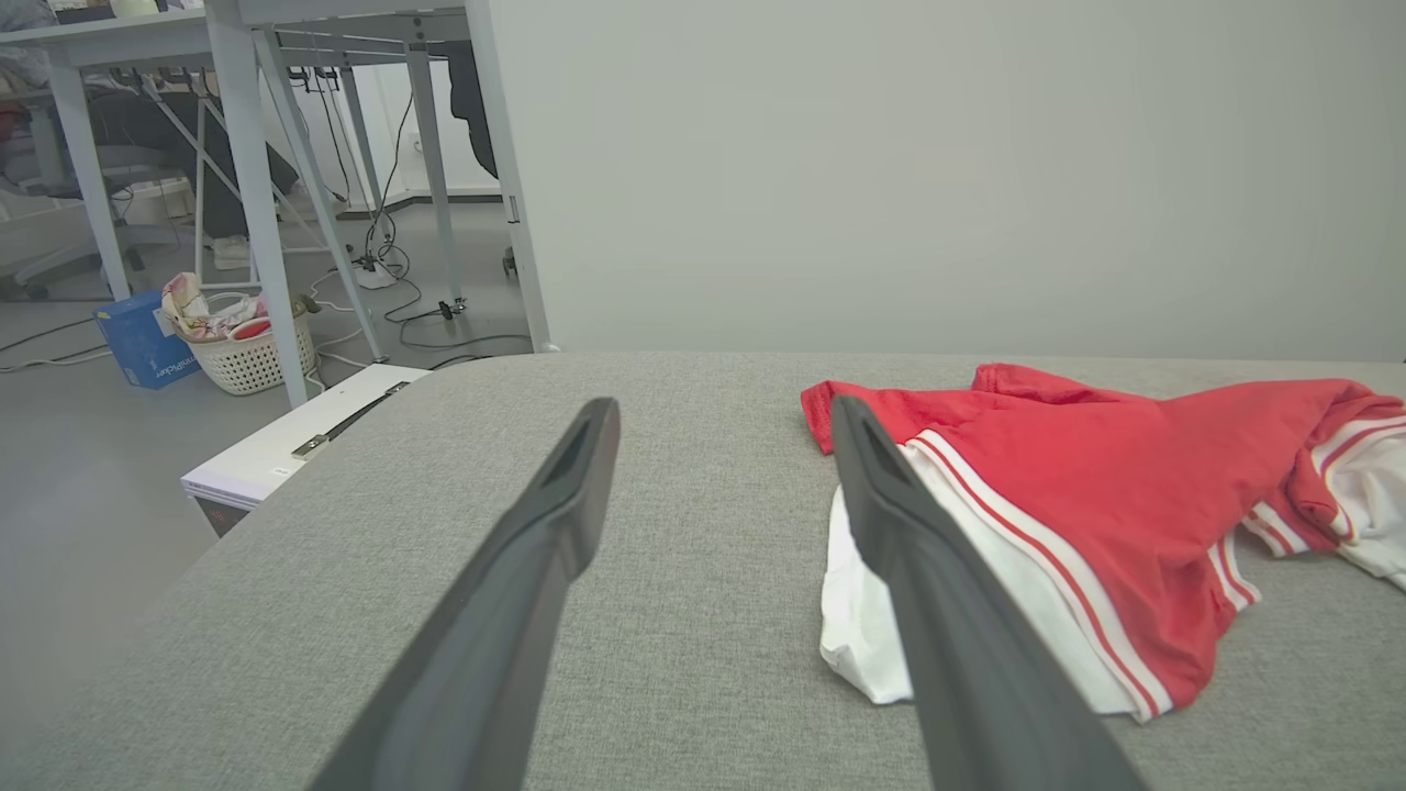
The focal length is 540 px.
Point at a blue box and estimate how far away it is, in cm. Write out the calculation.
Pixel: (154, 355)
Edge pixels: (124, 300), (168, 382)
Apparent span = √((168 - 124)² + (382 - 300)²) = 93 px
Physical span ≈ 20.4 cm
Depth = focal length · physical span / apparent span = 540 · 20.4 / 93 = 118.5 cm
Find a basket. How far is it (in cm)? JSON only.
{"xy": [242, 369], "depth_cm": 114.7}
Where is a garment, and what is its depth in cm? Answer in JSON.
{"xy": [1095, 485], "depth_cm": 25.7}
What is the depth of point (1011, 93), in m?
0.545
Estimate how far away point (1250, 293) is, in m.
0.602
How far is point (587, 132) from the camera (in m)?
0.632
